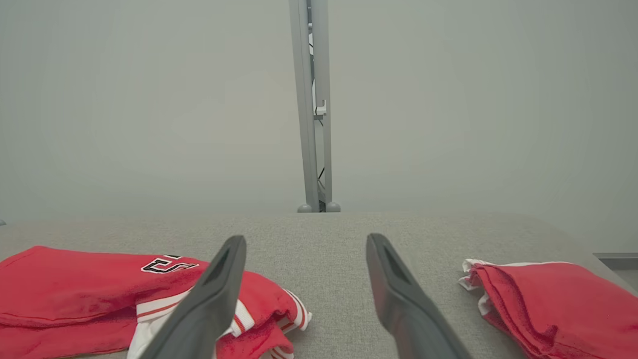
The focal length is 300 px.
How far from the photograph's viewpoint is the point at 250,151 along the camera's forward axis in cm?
76.0

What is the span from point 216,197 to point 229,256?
0.760 metres

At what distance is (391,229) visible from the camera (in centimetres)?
44.0

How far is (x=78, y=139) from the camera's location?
75.0cm

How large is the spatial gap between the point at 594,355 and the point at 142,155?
885 mm

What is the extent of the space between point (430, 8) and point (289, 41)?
0.286 m

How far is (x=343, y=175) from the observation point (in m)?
0.784

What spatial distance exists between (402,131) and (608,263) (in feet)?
2.373

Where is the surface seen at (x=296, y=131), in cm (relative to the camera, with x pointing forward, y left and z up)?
(74.1, 5.6, 11.4)

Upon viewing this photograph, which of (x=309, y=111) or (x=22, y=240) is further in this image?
(x=309, y=111)

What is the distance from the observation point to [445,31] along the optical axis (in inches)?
25.53

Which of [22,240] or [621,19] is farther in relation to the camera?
[621,19]

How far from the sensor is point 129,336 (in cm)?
25.0

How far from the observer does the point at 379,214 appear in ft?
1.620

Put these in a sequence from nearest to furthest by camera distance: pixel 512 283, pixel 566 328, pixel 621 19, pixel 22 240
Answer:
1. pixel 566 328
2. pixel 512 283
3. pixel 22 240
4. pixel 621 19

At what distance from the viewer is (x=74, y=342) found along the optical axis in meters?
0.245

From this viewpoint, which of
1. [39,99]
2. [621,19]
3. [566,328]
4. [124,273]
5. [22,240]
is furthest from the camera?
[39,99]

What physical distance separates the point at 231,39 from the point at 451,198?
64.3 centimetres

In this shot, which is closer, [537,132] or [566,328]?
[566,328]

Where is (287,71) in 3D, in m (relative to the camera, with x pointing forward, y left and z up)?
(0.690, 0.070, 0.237)

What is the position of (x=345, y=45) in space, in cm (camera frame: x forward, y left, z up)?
(67.0, -5.5, 27.9)

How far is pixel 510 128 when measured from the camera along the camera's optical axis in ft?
2.335

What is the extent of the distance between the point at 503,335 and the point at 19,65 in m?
1.058
